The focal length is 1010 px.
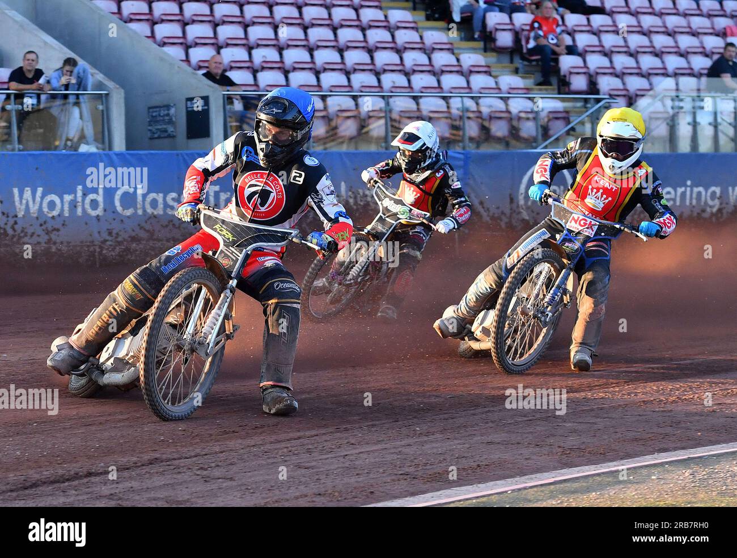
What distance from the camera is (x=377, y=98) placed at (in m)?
14.3

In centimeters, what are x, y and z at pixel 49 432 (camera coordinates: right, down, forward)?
(-198, 95, 628)

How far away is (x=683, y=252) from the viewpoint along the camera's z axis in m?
15.6

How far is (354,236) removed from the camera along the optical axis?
33.9ft

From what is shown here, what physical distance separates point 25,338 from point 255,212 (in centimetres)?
360

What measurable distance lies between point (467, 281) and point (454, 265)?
0.95 m

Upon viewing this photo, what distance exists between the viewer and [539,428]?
263 inches

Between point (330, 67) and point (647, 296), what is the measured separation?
6785 mm

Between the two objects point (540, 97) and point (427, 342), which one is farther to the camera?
point (540, 97)

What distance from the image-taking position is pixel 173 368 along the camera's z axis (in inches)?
279

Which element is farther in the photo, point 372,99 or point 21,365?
point 372,99

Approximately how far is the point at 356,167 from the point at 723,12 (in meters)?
12.6

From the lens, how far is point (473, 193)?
15148mm

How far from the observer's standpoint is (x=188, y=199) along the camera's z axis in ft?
23.2

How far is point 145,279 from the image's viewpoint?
21.6 feet

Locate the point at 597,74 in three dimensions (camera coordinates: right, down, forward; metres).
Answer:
(4.38, -3.91, 19.36)

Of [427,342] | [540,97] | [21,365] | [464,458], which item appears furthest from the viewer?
[540,97]

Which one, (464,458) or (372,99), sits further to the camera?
(372,99)

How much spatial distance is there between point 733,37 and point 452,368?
16253 mm

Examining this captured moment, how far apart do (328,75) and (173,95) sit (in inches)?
111

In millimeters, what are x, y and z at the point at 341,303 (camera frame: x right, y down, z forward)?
(-282, 250, 10375)

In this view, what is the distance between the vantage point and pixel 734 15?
902 inches

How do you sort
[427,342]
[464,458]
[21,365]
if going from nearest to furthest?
[464,458] < [21,365] < [427,342]
